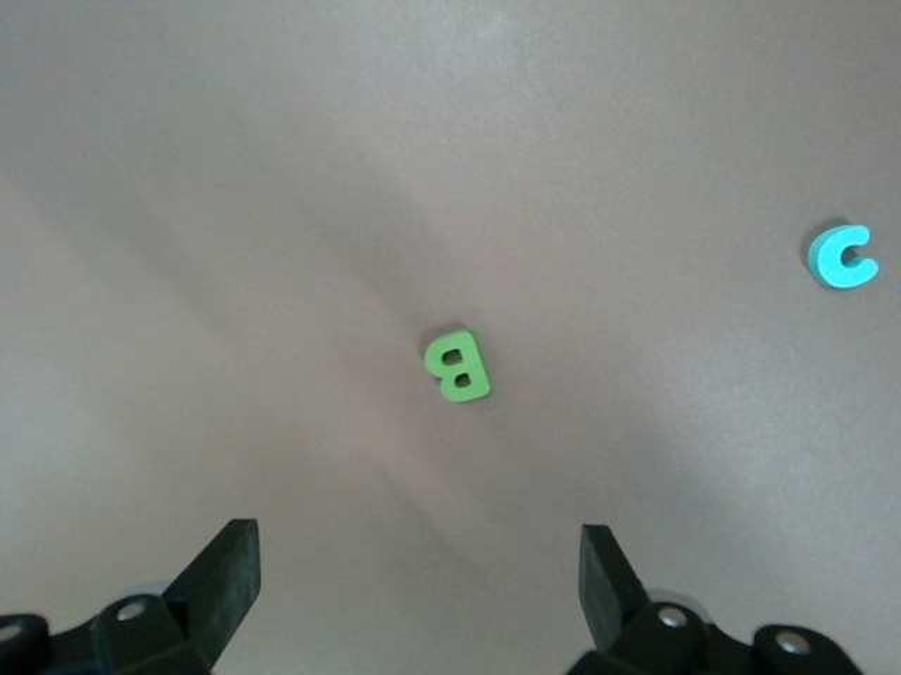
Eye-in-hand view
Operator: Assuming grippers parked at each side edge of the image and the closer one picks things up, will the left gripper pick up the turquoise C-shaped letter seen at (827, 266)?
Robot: no
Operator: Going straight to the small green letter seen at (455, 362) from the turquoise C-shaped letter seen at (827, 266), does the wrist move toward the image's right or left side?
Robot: left
